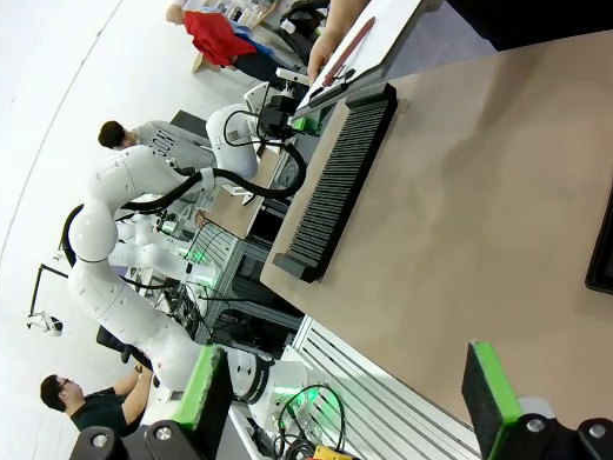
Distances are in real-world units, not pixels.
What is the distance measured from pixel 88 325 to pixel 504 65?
540.0 cm

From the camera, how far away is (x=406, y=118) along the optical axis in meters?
0.868

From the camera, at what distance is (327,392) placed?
962mm

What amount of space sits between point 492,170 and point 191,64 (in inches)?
198.18

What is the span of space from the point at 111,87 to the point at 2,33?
1.664 metres

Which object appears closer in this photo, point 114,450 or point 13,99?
point 114,450

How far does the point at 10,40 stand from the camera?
150.82 inches

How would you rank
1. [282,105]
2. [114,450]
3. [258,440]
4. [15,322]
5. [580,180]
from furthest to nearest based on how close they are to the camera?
[15,322] > [258,440] > [282,105] > [580,180] > [114,450]

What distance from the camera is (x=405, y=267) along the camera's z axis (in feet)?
2.248

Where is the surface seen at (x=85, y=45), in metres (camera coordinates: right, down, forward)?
(-2.680, -2.198, 4.273)

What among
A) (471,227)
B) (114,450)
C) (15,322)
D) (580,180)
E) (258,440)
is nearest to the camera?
(114,450)

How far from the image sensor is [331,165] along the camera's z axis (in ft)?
3.398

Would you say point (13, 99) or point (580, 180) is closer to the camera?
point (580, 180)

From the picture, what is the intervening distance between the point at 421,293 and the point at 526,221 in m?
0.199

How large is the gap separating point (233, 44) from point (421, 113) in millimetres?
2949

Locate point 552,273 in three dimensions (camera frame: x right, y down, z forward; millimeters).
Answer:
(292, 52, 445)

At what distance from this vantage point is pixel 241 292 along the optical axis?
2.276 m

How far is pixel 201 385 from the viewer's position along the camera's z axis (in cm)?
11.8

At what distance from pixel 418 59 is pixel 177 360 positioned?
262.7 centimetres

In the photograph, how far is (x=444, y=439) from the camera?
637 mm

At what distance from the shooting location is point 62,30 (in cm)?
410.1

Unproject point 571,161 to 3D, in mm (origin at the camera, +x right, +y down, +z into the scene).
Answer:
(343, -90, 472)

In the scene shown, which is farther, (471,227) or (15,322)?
(15,322)
